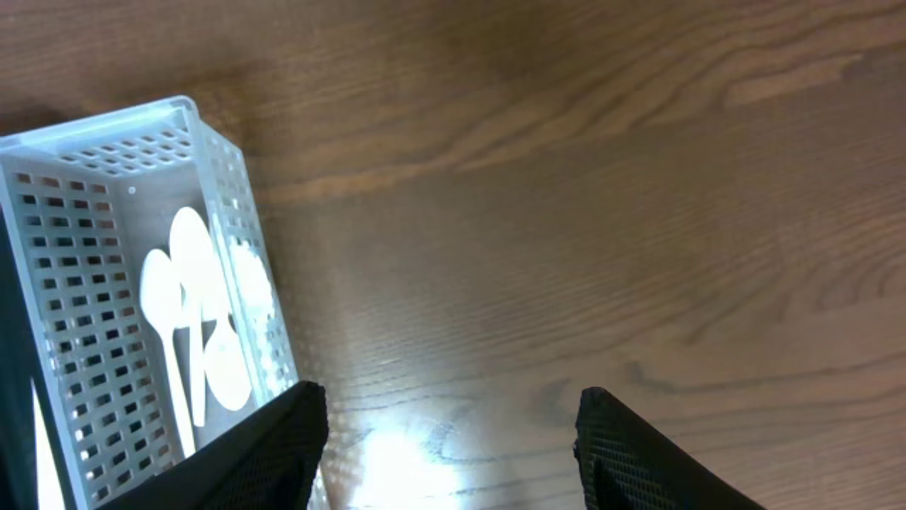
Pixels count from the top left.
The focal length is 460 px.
How far in the gripper's pointing direction does the white spoon at pixel x=159, y=295 lie beyond the fingertips? about 0.230 m
Test item: indicate whether the white container at pixel x=105, y=172 is located left or right of the gripper. left
What's the forward offset of the white container at pixel x=105, y=172 from the fingertips along the tool axis? about 0.256 m
Lateral offset, tool tip to the white spoon at pixel x=159, y=295? 0.223 m to the left
